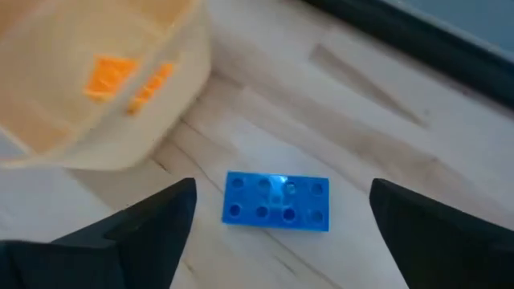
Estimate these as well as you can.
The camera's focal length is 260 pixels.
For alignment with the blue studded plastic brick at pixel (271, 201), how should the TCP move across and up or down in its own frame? Left 4 mm, down 30 mm
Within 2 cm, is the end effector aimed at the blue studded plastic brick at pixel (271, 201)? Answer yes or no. No
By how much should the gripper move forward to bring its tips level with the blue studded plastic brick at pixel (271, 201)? 39 mm
